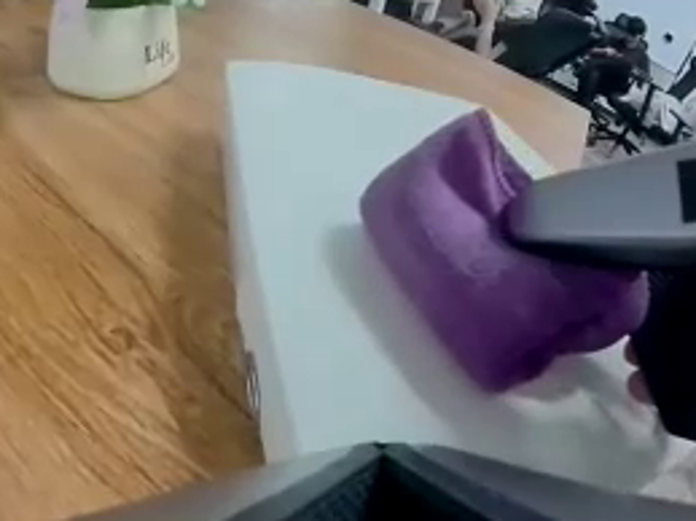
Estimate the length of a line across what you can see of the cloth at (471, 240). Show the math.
Real size ≈ 9.4 cm
Opposite edges: (395, 161), (580, 353)
Apparent size = √((580 - 395)² + (353 - 161)²) = 267 px
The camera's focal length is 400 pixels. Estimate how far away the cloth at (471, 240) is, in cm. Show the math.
Depth = focal length × real size / apparent size = 400 × 9.4 / 267 = 14.1 cm
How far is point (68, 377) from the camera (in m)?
0.15
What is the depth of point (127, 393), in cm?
15.4
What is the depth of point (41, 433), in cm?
12.9
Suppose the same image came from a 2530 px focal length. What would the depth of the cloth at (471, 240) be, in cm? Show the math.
Depth = focal length × real size / apparent size = 2530 × 9.4 / 267 = 89.1 cm
